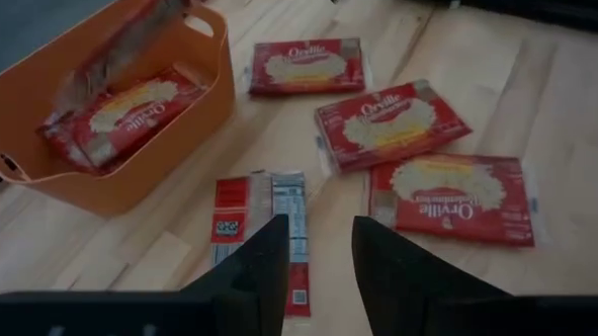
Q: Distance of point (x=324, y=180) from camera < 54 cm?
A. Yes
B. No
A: A. Yes
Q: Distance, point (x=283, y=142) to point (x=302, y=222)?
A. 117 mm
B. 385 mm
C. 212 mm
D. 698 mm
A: A. 117 mm
